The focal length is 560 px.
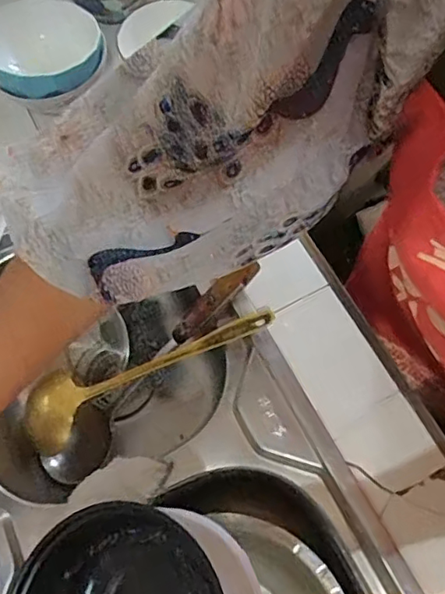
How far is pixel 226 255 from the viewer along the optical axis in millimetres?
384

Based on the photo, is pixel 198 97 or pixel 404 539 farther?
pixel 404 539

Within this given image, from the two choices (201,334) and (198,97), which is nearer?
(198,97)

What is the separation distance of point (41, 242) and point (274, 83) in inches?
7.26

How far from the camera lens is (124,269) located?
349 mm

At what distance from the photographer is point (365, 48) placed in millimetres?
244

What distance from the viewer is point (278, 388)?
1.883 feet

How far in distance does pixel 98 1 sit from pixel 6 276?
486mm

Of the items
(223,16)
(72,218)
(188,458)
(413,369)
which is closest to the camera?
(223,16)

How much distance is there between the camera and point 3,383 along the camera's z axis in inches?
16.47

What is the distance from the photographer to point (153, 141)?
0.32 metres

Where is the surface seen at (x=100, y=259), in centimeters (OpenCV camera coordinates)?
(-7.5, -2.4, 34.3)

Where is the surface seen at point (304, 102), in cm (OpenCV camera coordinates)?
(4.2, -9.9, 27.5)

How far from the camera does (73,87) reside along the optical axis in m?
0.63

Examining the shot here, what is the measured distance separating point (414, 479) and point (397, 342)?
0.17 m

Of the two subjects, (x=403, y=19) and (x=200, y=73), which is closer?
(x=403, y=19)

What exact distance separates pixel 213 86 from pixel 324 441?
38.8 centimetres

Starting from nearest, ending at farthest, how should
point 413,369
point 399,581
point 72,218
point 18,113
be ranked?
1. point 72,218
2. point 399,581
3. point 413,369
4. point 18,113

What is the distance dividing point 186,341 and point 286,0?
1.446 ft

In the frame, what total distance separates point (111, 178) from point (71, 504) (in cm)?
35.6

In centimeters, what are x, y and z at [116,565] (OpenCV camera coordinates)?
(-8.8, 22.2, 48.1)

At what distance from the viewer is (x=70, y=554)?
0.48 m

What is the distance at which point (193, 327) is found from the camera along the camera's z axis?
2.025 feet
